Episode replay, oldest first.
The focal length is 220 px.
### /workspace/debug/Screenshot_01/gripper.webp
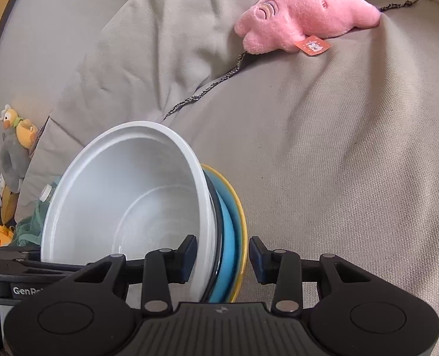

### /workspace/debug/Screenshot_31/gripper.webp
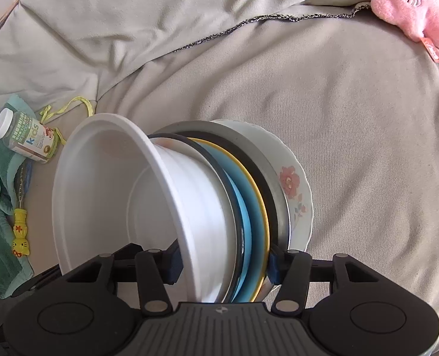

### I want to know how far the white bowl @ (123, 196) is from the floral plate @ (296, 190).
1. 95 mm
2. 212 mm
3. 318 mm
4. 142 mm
4.

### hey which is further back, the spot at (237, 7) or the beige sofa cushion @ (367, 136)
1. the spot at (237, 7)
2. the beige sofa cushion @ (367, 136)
1.

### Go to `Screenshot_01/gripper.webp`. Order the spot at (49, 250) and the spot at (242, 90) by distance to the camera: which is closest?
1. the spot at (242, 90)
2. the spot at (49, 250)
2.

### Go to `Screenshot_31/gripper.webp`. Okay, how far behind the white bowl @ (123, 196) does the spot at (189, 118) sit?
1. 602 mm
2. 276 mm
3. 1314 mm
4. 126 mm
4.

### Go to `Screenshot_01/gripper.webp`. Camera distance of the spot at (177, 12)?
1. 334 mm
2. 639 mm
1.

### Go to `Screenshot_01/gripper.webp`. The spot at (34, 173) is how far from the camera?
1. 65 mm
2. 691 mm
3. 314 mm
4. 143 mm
2.

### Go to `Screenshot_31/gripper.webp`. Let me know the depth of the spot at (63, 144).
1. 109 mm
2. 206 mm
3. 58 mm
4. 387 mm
4.

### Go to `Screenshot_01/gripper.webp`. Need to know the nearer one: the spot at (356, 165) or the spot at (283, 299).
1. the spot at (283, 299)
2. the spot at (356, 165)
1.

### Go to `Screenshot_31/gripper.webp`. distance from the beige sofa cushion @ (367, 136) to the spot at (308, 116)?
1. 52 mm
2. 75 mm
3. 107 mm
2.

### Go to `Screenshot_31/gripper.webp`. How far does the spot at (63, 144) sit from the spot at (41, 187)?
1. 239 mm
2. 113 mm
2.

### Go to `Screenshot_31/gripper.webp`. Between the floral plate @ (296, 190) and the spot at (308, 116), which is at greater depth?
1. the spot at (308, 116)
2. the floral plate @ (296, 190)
1.

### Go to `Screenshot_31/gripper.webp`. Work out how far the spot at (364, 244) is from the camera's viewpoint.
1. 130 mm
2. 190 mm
2.

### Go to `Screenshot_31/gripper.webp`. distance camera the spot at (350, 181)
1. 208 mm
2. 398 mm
1.

